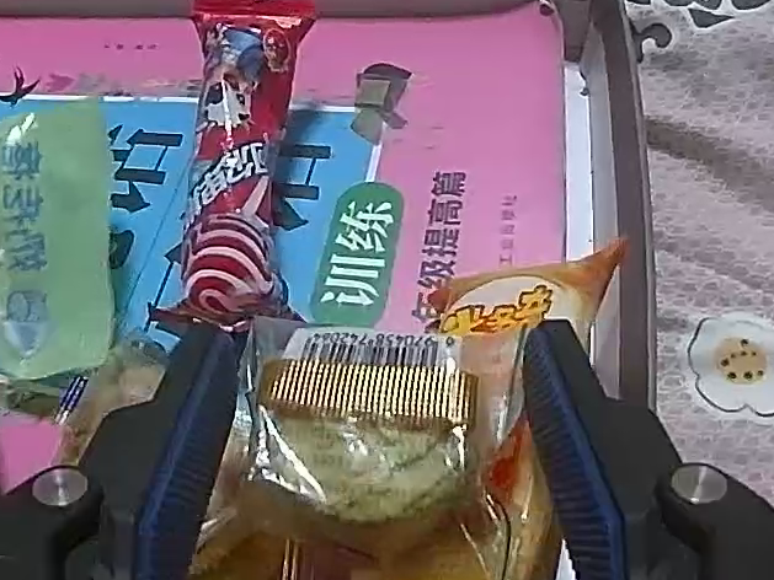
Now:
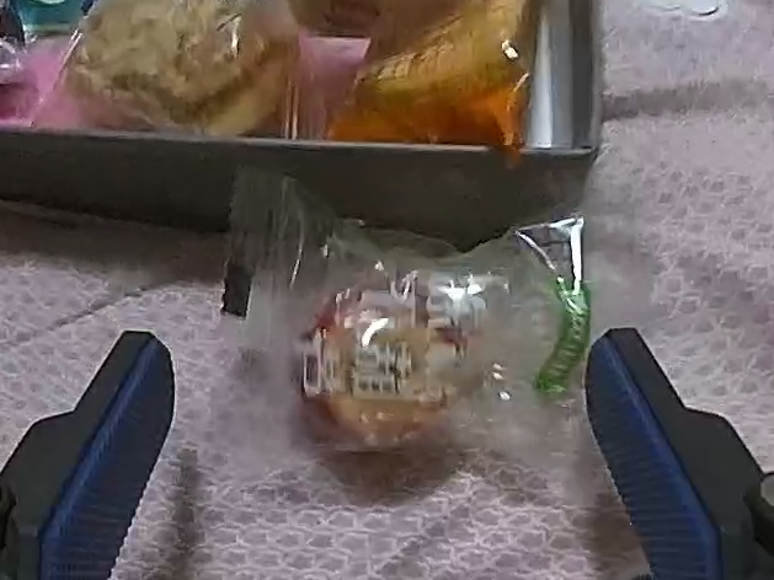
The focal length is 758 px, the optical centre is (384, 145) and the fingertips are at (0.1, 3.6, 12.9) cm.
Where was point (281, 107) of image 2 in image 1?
out of view
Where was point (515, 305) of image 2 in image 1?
out of view
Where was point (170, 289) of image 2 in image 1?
out of view
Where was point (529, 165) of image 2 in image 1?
out of view
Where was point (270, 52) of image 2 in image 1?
[257, 537]
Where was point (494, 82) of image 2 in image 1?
out of view
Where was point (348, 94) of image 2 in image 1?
out of view
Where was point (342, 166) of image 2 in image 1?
out of view
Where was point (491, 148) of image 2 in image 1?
out of view
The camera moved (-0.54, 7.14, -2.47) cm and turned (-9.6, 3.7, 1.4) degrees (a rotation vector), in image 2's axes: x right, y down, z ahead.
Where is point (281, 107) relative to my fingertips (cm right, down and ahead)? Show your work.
In image 1: out of view, so can't triangulate
Depth by eye: about 15.9 cm
Right of the camera = (x - centre x) * depth / focal length = (281 - 384) * 15.9 / 758 = -2.2 cm
Down from the camera = (y - centre y) * depth / focal length = (107 - 145) * 15.9 / 758 = -0.8 cm
From the fingertips = (right, down, depth) - fingertips = (-2.2, -0.8, 15.9) - (0.1, 3.6, 12.9) = (-2.3, -4.4, 3.0) cm
Would the fingertips close on that exact spot? no
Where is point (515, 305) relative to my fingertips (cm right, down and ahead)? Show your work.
In image 1: out of view, so can't triangulate
Depth by eye: about 12.7 cm
Right of the camera = (x - centre x) * depth / focal length = (515 - 384) * 12.7 / 758 = 2.2 cm
Down from the camera = (y - centre y) * depth / focal length = (305 - 145) * 12.7 / 758 = 2.7 cm
From the fingertips = (right, down, depth) - fingertips = (2.2, 2.7, 12.7) - (0.1, 3.6, 12.9) = (2.1, -0.9, -0.2) cm
Would the fingertips close on that exact spot? maybe
